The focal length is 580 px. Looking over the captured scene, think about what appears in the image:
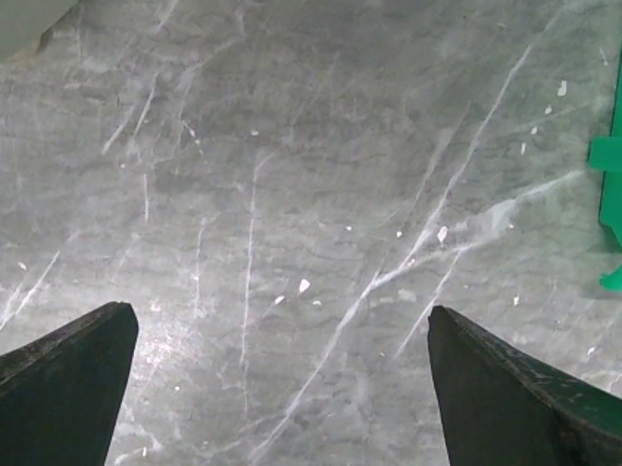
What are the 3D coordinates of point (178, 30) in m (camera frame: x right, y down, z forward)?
(-0.056, -0.085, 0.242)

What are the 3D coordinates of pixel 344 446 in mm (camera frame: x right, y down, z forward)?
(16, 104, 278)

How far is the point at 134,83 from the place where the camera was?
9.64 inches

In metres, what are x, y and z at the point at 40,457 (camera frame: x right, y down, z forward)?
(-0.044, 0.037, 0.092)

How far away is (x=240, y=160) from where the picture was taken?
25.3cm

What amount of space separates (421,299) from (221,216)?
0.327ft

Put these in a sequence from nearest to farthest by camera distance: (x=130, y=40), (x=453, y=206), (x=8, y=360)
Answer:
(x=8, y=360), (x=130, y=40), (x=453, y=206)

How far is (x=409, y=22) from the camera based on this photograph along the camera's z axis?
0.814ft

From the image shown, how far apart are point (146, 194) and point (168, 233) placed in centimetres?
1.9

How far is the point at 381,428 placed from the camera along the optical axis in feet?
0.913

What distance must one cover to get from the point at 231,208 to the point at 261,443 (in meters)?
0.115

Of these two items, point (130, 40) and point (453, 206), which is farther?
point (453, 206)

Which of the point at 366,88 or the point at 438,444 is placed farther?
the point at 438,444

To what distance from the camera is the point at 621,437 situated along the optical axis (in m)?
0.068

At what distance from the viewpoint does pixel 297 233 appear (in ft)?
0.852

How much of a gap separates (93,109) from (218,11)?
68 millimetres

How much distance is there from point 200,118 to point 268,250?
0.213 ft

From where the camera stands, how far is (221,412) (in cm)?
27.2

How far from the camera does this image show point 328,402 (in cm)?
27.4

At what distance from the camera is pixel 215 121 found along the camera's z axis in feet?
0.819

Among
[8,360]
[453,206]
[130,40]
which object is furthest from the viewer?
[453,206]

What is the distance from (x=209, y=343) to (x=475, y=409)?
6.87 inches

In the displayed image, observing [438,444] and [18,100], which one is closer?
[18,100]
